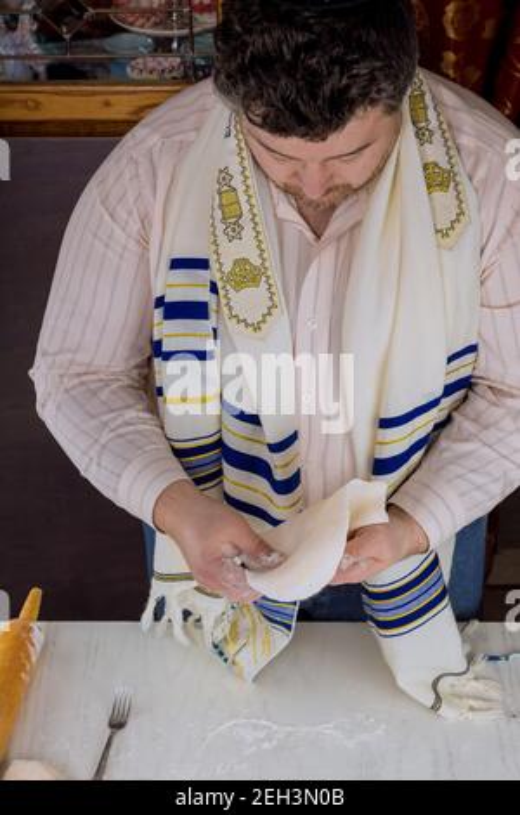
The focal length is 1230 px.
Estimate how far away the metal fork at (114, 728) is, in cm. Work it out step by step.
Edge pixels: (126, 691), (100, 780)
True span ≈ 9.3 cm
Apparent span = √((126 - 100)² + (780 - 691)²) = 93 px
Depth = focal length × true span / apparent span = 1230 × 9.3 / 93 = 123.0 cm
